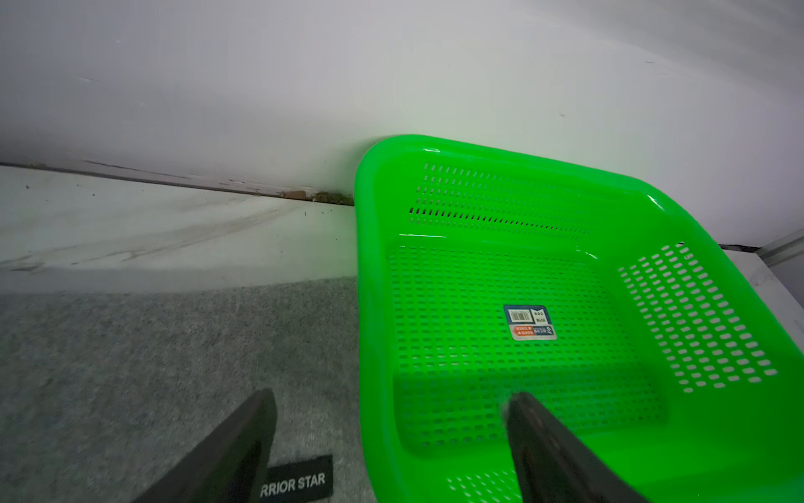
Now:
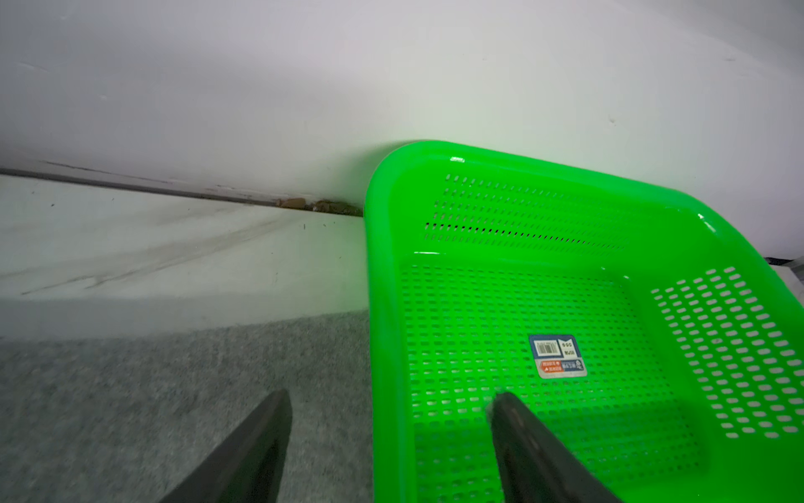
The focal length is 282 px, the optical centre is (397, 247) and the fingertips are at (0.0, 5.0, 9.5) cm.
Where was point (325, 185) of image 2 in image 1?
[323, 178]
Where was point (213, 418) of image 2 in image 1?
[233, 350]
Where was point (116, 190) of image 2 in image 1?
[145, 183]
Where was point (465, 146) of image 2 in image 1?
[439, 139]
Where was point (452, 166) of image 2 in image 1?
[428, 156]
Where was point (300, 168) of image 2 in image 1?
[299, 163]
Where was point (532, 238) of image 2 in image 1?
[506, 223]
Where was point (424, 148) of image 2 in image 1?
[402, 141]
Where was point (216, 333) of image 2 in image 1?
[234, 289]
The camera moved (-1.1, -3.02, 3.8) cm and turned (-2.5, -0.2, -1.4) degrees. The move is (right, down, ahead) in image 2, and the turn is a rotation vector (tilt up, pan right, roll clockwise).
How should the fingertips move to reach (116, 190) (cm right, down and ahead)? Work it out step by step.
Same point in image 1: (145, 183)
Lens distortion: small
Without the rotation = (145, 183) rotated by (2.5, 0.2, 1.4) degrees = (146, 164)
Shift in x = 146 - 116 = 30 px
Pixels from centre = 146 - 397 = -251 px
Depth = (focal length * move right - pixels from centre * move ahead) / shift = (282 * (-1.1) - (-251) * 3.8) / 30 = (-310.2 - (-953.8)) / 30 = 643.6 / 30 = 21.5 cm
Right of the camera ~ -21.6 cm
Down from the camera ~ -4.1 cm
From the fingertips = (right, down, depth) - fingertips = (-21.6, -4.1, 21.5) - (0.0, 5.0, 9.5) = (-21.6, -9.1, 12.0) cm
Is that point where the fingertips would close? no
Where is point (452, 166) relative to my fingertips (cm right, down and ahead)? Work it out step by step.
Same point in image 1: (428, 156)
Lens distortion: small
Without the rotation = (428, 156) rotated by (2.5, 0.2, 1.4) degrees = (432, 143)
Shift in y = 143 - 166 = -23 px
Pixels from centre = 143 - 247 = -104 px
Depth = (focal length * move down - pixels from centre * move ahead) / shift = (282 * (-3.02) - (-104) * 3.8) / (-23) = (-851.64 - (-395.2)) / (-23) = -456.44 / (-23) = 19.8 cm
Right of the camera ~ 3.9 cm
Down from the camera ~ -5.3 cm
From the fingertips = (right, down, depth) - fingertips = (3.9, -5.3, 19.8) - (0.0, 5.0, 9.5) = (3.9, -10.3, 10.3) cm
Is that point where the fingertips would close? no
